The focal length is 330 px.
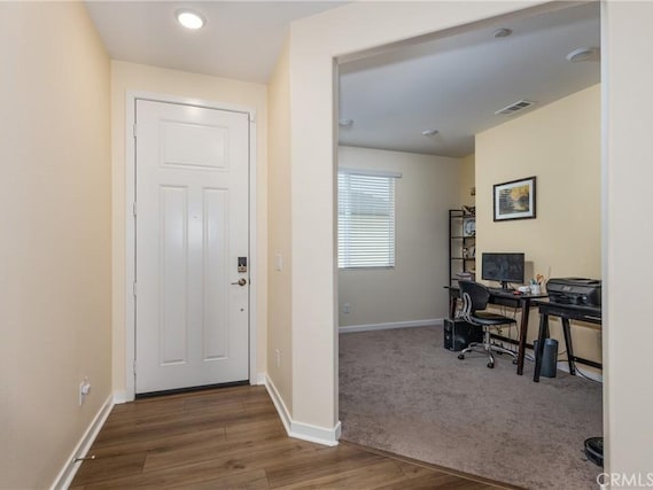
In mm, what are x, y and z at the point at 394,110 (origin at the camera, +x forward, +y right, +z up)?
(3523, 728, 1440)

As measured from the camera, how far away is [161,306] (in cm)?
267

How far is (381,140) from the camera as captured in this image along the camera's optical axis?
4528mm

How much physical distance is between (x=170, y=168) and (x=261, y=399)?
2.01m

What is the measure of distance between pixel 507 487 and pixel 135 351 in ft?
8.61

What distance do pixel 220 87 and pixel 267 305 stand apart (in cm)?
193

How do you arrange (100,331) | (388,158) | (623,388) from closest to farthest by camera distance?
1. (623,388)
2. (100,331)
3. (388,158)

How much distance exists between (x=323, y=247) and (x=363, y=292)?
2.96 m

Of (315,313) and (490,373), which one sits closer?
(315,313)

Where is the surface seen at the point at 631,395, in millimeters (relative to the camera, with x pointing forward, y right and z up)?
(1401, 1311, -645)

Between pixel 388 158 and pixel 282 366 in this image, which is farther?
pixel 388 158

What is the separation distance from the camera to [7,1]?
1.22 metres

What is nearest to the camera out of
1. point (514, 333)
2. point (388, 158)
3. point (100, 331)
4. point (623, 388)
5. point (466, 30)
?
point (623, 388)

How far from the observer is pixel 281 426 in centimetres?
221

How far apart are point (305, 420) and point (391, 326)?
312 centimetres

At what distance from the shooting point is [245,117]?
2.89 meters

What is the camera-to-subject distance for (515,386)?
2.89 m

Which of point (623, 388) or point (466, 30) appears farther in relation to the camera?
point (466, 30)

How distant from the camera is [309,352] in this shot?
82.0 inches

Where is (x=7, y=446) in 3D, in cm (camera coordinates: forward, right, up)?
(120, -115, -73)

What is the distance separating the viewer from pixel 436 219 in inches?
207

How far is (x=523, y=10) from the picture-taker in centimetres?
163

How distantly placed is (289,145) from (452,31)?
113cm
